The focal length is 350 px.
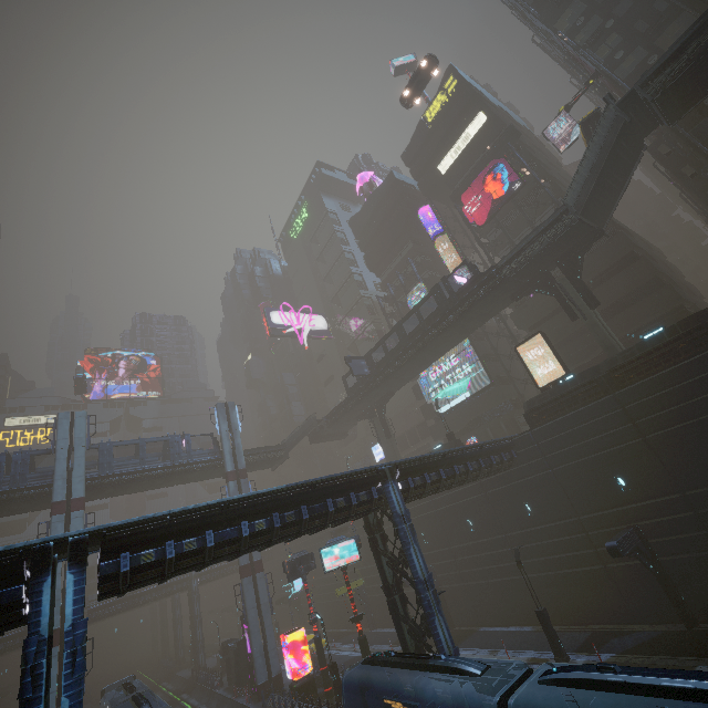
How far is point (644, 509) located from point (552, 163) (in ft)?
136

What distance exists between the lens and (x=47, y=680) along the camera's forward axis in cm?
1118

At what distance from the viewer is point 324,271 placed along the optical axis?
77.8 metres

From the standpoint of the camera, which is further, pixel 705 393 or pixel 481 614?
pixel 481 614

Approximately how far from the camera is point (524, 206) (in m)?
35.9

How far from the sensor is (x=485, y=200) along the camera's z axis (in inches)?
1544

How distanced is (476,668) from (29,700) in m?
12.1

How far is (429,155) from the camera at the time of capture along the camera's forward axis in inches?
1892

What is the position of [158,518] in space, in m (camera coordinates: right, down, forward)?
(-7.23, 6.08, 13.11)

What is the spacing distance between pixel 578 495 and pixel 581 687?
59.6 feet

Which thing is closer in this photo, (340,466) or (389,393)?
(389,393)

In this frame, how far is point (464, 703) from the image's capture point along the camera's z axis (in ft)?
38.4

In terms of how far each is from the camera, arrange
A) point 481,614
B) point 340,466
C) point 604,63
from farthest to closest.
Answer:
1. point 340,466
2. point 604,63
3. point 481,614

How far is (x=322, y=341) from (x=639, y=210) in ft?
237

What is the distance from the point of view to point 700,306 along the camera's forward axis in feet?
100.0

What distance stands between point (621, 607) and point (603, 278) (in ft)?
85.0

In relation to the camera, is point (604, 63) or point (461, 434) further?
point (461, 434)

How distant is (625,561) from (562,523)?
3587 mm

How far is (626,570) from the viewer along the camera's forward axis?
68.8 feet

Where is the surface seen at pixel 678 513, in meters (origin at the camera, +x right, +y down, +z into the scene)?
(17.73, 8.73, 19.33)

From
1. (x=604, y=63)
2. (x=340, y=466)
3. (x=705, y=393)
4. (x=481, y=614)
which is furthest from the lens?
(x=340, y=466)

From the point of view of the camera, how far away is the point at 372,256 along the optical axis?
5753cm

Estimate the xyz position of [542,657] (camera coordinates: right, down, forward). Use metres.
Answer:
(11.05, 17.79, 20.73)
